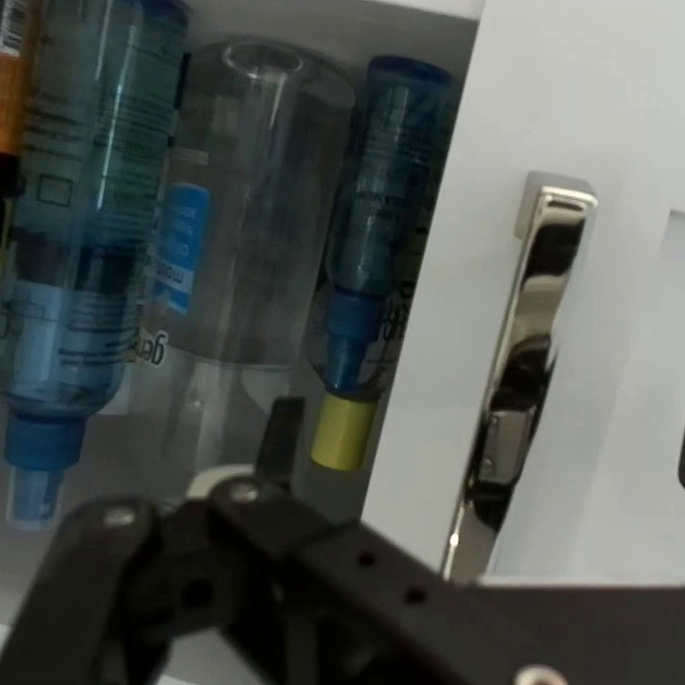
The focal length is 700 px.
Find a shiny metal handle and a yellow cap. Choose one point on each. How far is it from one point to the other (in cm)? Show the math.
Shiny metal handle: at (559, 201), depth ≈ 14.6 cm
Yellow cap: at (343, 426), depth ≈ 31.5 cm
Offset in the image plane ≈ 8.3 cm
Depth offset = 31.5 - 14.6 = 16.9 cm
Total distance = sqrt(offset in the image plane^2 + depth offset^2) = sqrt(8.3^2 + 16.9^2) = 18.8 cm
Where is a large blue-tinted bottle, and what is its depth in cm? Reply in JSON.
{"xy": [99, 115], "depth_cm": 23.6}
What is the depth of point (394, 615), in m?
0.081
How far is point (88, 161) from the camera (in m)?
0.238
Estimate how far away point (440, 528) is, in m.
0.187
